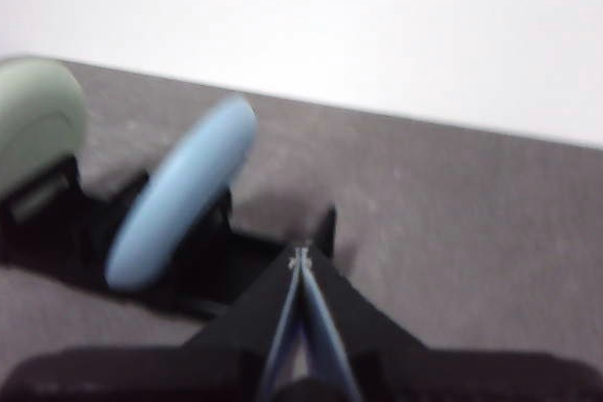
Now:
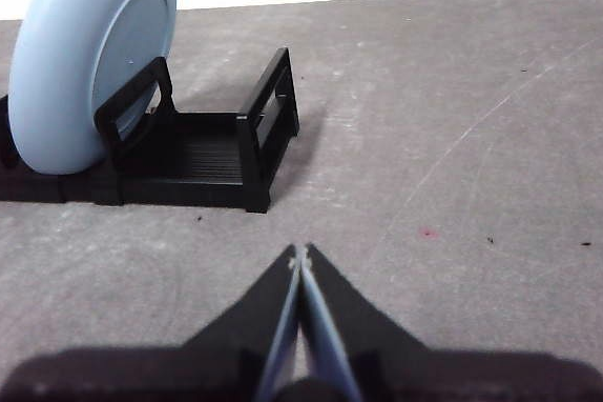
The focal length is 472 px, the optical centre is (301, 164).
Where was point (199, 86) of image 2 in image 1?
[249, 193]
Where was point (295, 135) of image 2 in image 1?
hidden
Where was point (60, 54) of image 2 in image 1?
[161, 222]
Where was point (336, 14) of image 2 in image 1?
[380, 131]
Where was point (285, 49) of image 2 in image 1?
[333, 208]
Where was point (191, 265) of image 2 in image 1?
hidden
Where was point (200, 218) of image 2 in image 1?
hidden
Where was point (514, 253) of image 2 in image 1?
out of view
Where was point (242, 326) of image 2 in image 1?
on the gripper
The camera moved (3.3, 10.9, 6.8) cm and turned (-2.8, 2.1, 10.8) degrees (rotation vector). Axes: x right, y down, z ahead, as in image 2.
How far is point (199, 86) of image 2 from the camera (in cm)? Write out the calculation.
Match in image 1: (249, 193)
Lens distortion: small
With the camera's turn undone = (249, 193) rotated by (2.8, -2.1, -10.8) degrees = (236, 181)
Disparity in y = 181 - 86 = 95 px
Pixels from centre = 181 - 164 = 17 px
Depth = (focal length × move down - pixels from centre × move ahead) / disparity = (472 × 10.9 - 17 × 6.8) / 95 = (5144.8 - 115.6) / 95 = 5029.2 / 95 = 52.9 cm
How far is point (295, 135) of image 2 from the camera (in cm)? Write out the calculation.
Match in image 1: hidden, so can't triangulate
Depth by eye ≈ 42.3 cm
